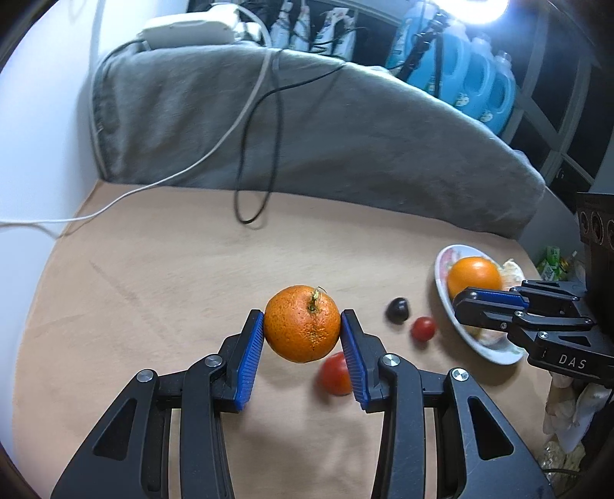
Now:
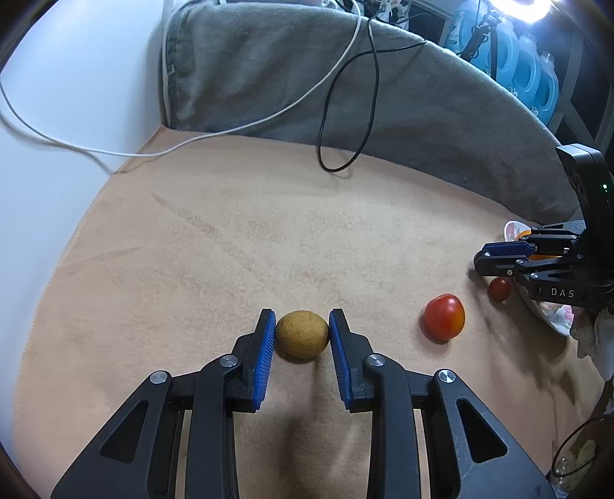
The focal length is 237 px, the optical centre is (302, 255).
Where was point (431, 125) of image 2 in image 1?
[354, 155]
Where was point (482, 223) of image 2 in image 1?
[416, 252]
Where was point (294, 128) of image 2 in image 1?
[214, 175]
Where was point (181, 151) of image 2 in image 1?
[114, 209]
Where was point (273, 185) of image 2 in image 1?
[187, 246]
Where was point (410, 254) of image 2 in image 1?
hidden
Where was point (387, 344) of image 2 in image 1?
[280, 399]
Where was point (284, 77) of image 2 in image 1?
[198, 126]
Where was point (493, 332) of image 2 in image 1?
hidden
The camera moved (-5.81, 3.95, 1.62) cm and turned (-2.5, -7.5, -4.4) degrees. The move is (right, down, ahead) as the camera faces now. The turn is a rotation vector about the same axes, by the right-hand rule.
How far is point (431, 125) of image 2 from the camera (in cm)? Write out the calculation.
Match in image 1: (354, 155)
Lens distortion: too large to triangulate
Estimated depth ≈ 24.5 cm
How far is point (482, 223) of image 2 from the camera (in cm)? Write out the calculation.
Match in image 1: (416, 252)
Lens distortion: too large to triangulate
Estimated depth ≈ 25.4 cm
